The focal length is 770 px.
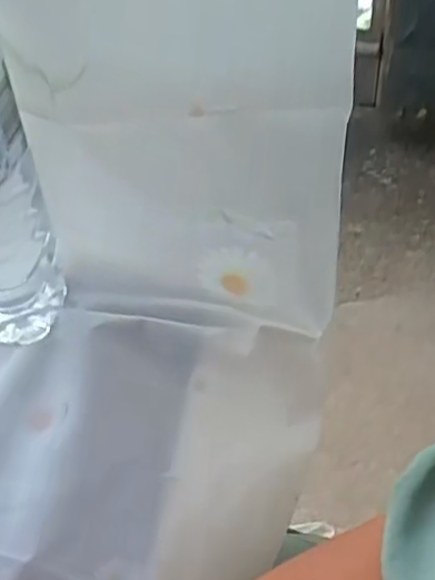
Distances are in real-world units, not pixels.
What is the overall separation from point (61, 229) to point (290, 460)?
17.8cm

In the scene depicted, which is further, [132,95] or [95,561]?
[132,95]

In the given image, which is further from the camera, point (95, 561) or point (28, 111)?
point (28, 111)

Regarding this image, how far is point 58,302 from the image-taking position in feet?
1.488

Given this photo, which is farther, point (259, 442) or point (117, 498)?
point (259, 442)

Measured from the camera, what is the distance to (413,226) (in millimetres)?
1373

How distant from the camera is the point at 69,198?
41.0cm

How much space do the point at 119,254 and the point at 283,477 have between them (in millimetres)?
153

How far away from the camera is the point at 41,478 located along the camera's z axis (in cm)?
34.9

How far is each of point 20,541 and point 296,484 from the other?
13.5 centimetres

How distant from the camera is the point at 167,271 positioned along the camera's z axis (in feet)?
1.405

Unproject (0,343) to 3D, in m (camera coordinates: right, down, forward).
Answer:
(-0.123, 0.030, 0.429)

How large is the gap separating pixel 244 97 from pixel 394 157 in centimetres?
122.8

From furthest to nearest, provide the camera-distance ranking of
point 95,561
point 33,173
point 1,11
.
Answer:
point 33,173, point 1,11, point 95,561

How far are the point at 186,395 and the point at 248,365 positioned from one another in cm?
3.6

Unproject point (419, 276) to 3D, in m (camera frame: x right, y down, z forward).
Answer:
(0.333, -0.020, 1.289)

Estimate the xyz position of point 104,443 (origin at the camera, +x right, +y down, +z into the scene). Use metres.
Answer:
(-0.055, 0.074, 0.361)

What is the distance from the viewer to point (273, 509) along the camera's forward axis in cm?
36.2

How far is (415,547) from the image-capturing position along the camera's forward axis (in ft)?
0.904

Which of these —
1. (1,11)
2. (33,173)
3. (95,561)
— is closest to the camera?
(95,561)

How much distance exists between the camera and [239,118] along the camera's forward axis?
1.181 feet

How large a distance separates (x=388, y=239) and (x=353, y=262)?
86 millimetres

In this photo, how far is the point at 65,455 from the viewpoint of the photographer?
35.8 cm
